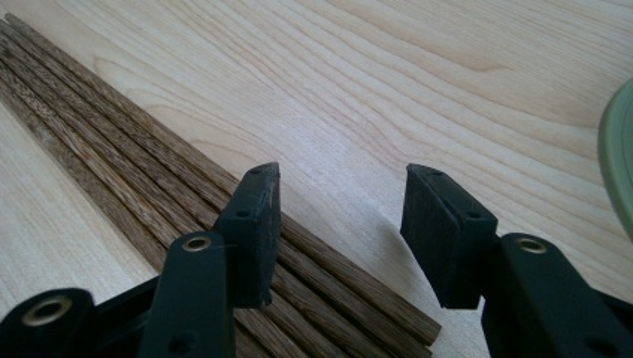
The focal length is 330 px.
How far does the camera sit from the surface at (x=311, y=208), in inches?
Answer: Its depth is about 4.7 inches.
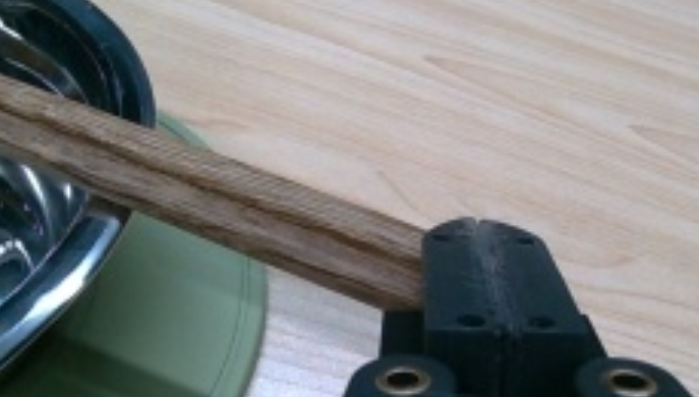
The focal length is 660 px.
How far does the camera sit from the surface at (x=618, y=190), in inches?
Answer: Its depth is about 8.0 inches.
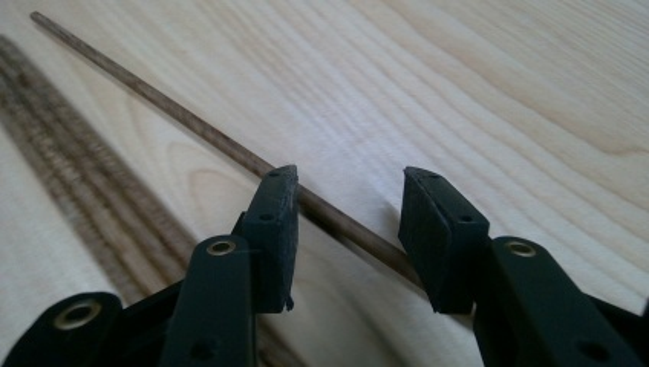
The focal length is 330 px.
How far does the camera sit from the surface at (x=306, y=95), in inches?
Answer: Its depth is about 5.2 inches.
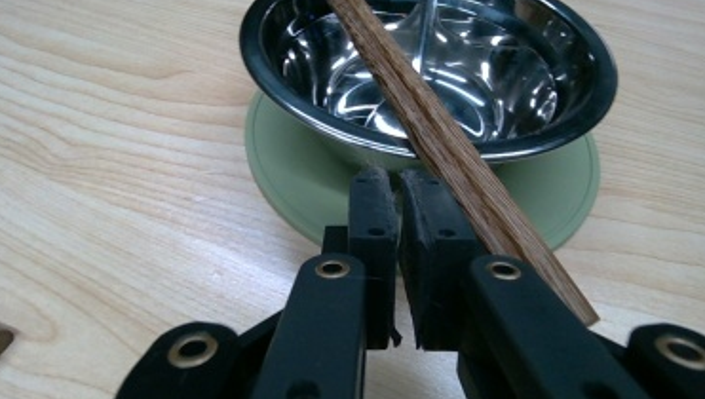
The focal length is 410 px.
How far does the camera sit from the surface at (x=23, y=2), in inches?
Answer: Its depth is about 10.0 inches.
